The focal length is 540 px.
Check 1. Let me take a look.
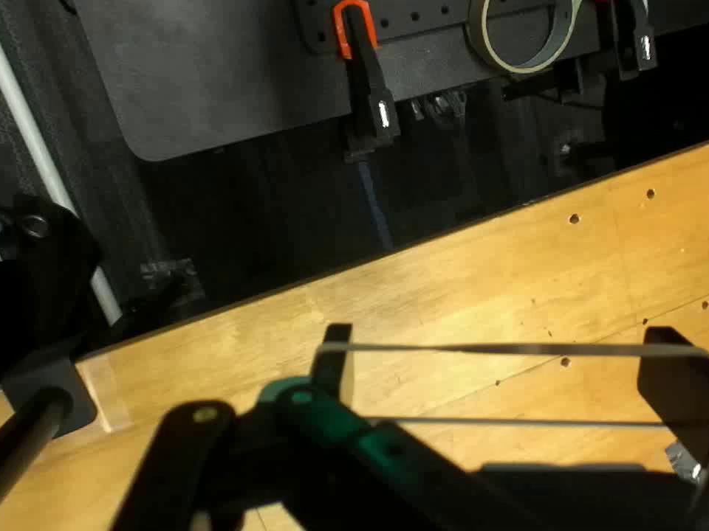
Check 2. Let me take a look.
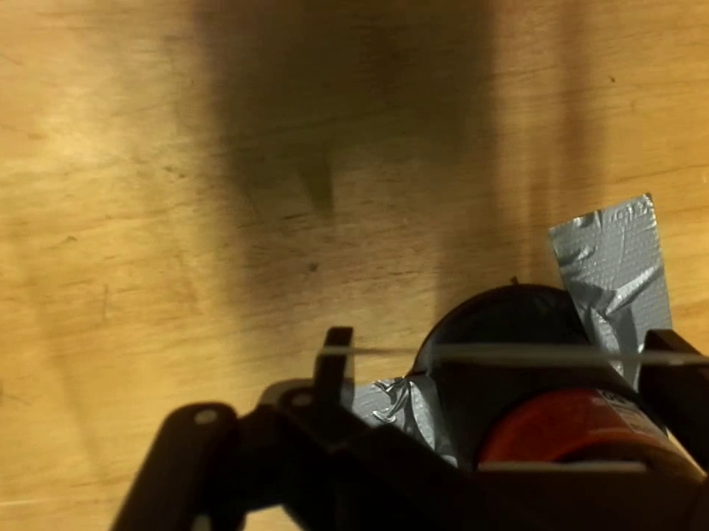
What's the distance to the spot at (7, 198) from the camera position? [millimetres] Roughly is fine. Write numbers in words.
Two hundred thirty-four millimetres
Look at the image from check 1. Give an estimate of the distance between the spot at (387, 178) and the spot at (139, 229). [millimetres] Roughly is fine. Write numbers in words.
Six hundred millimetres
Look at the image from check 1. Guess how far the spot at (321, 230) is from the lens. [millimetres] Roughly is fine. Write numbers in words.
One thousand three hundred seventy-seven millimetres
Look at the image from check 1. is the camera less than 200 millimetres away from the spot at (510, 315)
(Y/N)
N
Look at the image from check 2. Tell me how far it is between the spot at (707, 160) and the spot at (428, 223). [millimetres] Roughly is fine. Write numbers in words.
One hundred thirty-one millimetres
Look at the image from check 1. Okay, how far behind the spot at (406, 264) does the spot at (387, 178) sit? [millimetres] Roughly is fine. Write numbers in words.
Nine hundred forty millimetres
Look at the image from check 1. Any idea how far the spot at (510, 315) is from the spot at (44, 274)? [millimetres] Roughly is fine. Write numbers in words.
One thousand twenty-seven millimetres
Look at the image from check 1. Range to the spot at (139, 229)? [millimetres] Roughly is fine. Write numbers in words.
One thousand two hundred ninety-one millimetres
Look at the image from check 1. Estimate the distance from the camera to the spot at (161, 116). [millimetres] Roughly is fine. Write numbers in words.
Four hundred twenty-five millimetres
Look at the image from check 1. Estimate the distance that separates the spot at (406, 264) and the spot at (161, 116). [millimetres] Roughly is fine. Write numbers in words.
Two hundred twenty millimetres
